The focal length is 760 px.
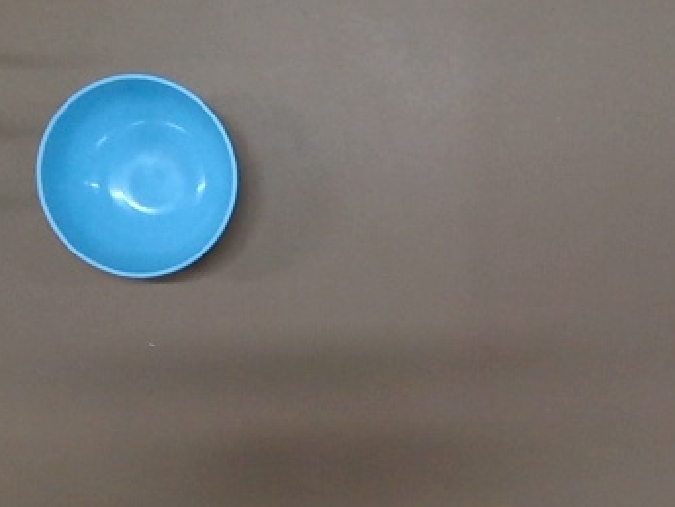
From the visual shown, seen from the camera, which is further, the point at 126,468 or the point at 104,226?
the point at 126,468

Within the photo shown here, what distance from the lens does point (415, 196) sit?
56.2cm

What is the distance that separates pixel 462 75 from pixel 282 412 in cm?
28.3

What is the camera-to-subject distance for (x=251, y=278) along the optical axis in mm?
567

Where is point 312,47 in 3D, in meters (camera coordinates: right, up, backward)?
(-0.018, 0.147, -0.554)

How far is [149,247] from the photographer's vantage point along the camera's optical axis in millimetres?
543

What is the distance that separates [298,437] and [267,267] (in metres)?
0.133

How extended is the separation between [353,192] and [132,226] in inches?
6.36

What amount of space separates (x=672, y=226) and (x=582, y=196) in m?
0.072

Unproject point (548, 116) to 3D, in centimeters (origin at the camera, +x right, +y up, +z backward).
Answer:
(15.4, 9.9, -55.8)

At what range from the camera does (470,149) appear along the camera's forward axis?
1.836ft

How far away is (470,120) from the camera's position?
55.8cm

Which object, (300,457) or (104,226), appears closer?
(104,226)

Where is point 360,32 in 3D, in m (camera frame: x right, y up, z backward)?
(0.017, 0.158, -0.554)

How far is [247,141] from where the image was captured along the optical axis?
0.559 meters

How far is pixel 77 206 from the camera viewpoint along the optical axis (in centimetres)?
53.0

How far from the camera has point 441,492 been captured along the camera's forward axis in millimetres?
578

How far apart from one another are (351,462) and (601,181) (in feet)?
0.929

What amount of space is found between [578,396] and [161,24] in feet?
1.357

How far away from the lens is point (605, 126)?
1.832ft
